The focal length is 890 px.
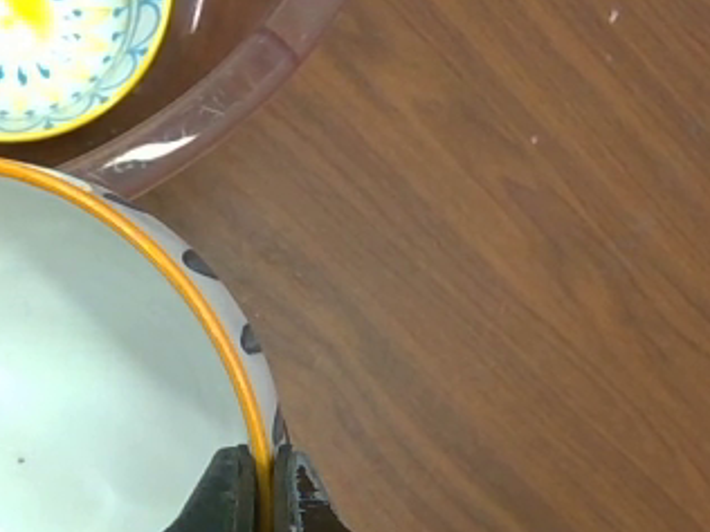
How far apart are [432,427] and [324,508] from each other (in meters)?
0.29

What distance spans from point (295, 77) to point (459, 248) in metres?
0.11

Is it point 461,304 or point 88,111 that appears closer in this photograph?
point 88,111

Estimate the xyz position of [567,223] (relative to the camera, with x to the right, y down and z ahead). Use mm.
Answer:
(98, -19, 428)

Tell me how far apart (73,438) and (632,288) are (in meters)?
0.31

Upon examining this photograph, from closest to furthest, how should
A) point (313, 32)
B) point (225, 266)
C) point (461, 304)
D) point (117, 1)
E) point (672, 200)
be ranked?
1. point (313, 32)
2. point (117, 1)
3. point (225, 266)
4. point (461, 304)
5. point (672, 200)

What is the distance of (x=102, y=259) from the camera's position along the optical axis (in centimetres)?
16.9

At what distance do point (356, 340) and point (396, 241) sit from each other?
48mm

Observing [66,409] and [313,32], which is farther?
[313,32]

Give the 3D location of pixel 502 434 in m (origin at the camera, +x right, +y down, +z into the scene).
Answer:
(0.067, 0.078, 0.408)

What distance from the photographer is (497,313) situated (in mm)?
413

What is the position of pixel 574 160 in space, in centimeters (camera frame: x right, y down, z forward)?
(10.2, -4.8, 43.2)

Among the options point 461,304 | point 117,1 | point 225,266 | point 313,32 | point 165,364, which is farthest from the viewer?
point 461,304

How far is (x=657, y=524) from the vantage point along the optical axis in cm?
42.6

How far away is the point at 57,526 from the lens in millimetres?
186

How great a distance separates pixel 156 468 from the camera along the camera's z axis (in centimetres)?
18.3

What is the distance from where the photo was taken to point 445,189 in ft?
1.35

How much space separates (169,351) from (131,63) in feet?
0.57

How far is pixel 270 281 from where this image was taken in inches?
15.13

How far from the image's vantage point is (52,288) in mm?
177

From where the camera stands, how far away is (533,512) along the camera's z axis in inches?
16.09

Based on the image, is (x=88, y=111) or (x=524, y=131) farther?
(x=524, y=131)

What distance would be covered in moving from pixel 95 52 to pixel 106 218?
0.778 ft
